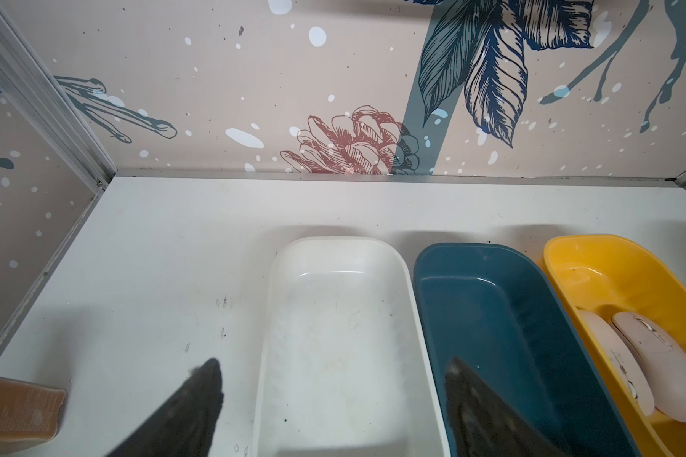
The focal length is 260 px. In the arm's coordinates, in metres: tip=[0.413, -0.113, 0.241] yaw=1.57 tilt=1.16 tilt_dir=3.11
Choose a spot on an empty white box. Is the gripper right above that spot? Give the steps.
Empty white box: pixel (335, 316)
Going straight down, the gripper lands at: (315, 420)
Gap right in the image ≈ 0.022 m
Gap up in the image ≈ 0.103 m
Image right, in the arm's axes = (cos(yaw), sin(yaw)) = (cos(1.57), sin(1.57)) = (0.001, 1.000)
Image up, in the arm's axes = (-sin(yaw), cos(yaw)) = (-1.000, 0.001)
Move = gap right · image right + gap up · image up = 0.022 · (0.001, 1.000) + 0.103 · (-1.000, 0.001) = (-0.103, 0.022) m
Goal = tip + move = (0.413, -0.113) + (-0.103, 0.022) = (0.310, -0.091) m
Length of the move = √((-0.103)² + 0.022²) = 0.105 m
Lined up (within 0.02 m)? 0.105 ≥ 0.02, so no
